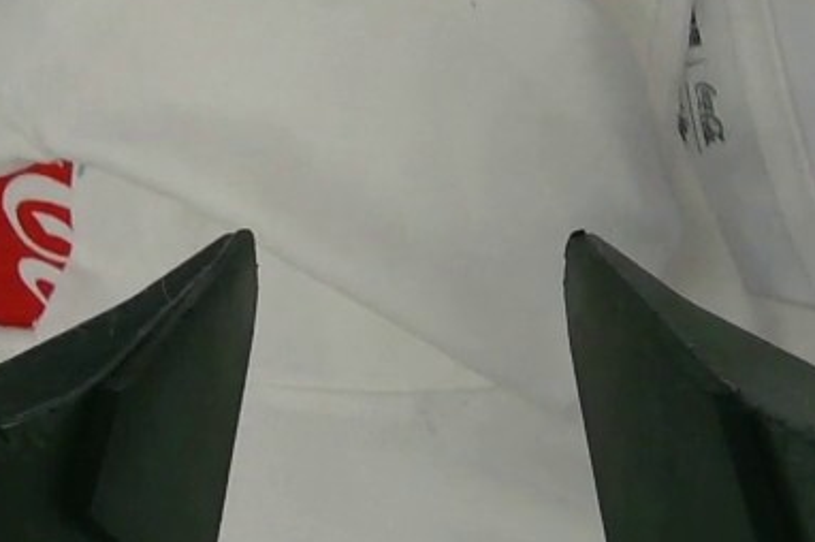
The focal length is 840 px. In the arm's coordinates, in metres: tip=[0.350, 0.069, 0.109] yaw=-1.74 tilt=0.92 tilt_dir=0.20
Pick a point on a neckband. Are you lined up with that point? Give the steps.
Neckband: pixel (794, 35)
Where the gripper would land, going straight down: (563, 204)
Error right in the image ≈ 0.060 m
Error up in the image ≈ 0.046 m
Image right, in the arm's axes = (cos(yaw), sin(yaw)) = (cos(-1.74), sin(-1.74)) = (-0.168, -0.986)
Image up, in the arm's axes = (-sin(yaw), cos(yaw)) = (0.986, -0.168)
Move = error right · image right + error up · image up = 0.060 · (-0.168, -0.986) + 0.046 · (0.986, -0.168) = (0.035, -0.067) m
Target = tip + move = (0.350, 0.069) + (0.035, -0.067) = (0.385, 0.002) m
Distance to move = √(0.035² + (-0.067)²) = 0.076 m
Lined up (within 0.02 m)? 0.076 ≥ 0.02, so no
